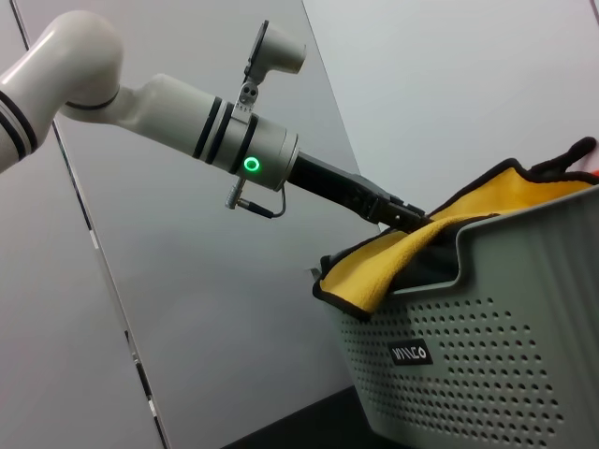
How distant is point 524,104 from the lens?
61.7cm

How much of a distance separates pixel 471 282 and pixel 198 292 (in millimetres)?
431

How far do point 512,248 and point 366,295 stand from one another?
0.442ft

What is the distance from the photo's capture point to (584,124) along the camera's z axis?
0.57 metres

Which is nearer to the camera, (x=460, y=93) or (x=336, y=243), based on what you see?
(x=460, y=93)

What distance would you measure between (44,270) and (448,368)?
1.585ft

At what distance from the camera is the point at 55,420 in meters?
0.65

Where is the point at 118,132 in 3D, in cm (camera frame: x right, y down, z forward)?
(-24.1, -12.2, 73.5)

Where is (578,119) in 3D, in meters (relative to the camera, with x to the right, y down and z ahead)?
(0.272, -0.107, 0.571)

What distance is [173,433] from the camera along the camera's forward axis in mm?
693

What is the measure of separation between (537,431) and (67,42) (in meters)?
0.43

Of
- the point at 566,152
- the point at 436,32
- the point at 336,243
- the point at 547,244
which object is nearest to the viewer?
the point at 547,244

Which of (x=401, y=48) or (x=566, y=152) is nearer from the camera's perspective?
(x=566, y=152)

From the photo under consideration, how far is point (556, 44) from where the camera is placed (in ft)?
1.89

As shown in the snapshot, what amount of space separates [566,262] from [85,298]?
547 mm

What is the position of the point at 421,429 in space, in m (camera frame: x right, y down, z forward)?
(0.100, 0.176, 0.494)

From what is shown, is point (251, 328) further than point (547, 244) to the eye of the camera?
Yes

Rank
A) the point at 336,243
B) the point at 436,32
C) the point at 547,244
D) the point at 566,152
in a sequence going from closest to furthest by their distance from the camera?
the point at 547,244, the point at 566,152, the point at 436,32, the point at 336,243

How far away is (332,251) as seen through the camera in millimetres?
825

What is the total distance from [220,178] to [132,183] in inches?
4.55

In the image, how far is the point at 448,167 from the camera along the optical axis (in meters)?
0.72

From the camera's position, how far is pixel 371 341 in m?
0.53

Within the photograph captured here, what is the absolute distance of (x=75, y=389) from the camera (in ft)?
2.17
